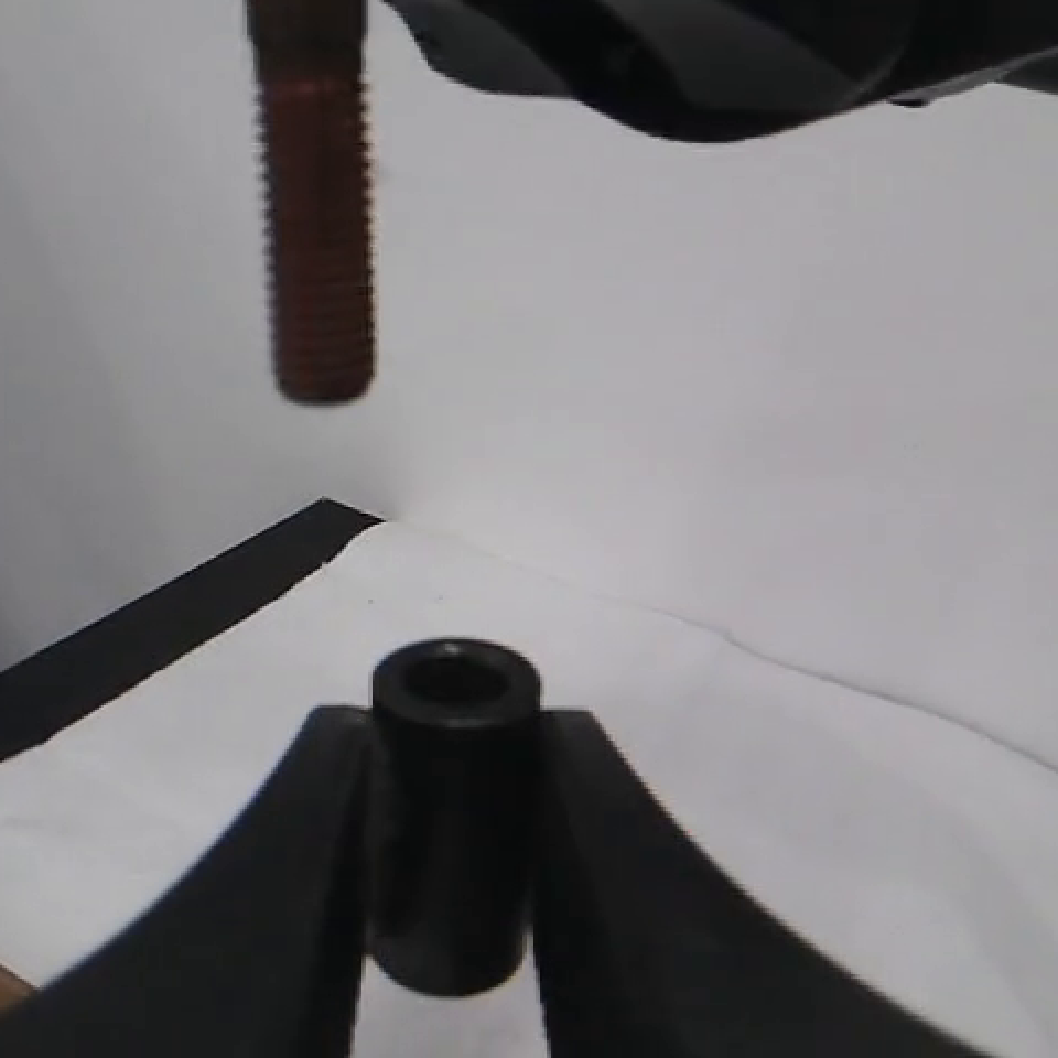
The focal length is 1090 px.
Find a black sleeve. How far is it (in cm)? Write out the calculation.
Pixel: (455, 847)
Endpoints: (452, 997), (457, 638)
Size in pixels = sqrt((457 - 452)^2 + (997 - 638)^2) = 359 px
True size ≈ 3.6 cm
Depth = focal length * true size / size in pixels = 1090 * 3.6 / 359 = 10.9 cm
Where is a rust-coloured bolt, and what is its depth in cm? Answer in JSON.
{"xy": [314, 221], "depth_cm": 8.1}
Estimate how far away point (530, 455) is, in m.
0.830
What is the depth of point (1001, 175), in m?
0.614
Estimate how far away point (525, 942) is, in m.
0.116
